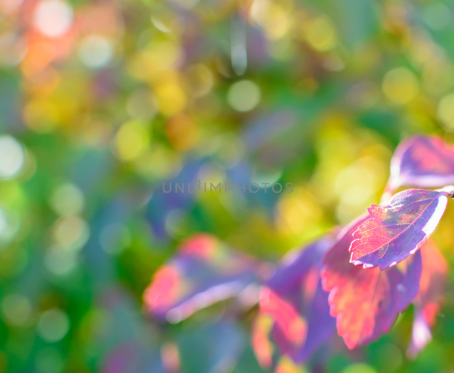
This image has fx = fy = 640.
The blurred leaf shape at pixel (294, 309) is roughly 2.5 centimetres across.
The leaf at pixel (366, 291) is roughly 2.5 centimetres across.
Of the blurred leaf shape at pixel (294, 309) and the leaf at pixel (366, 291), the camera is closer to the leaf.
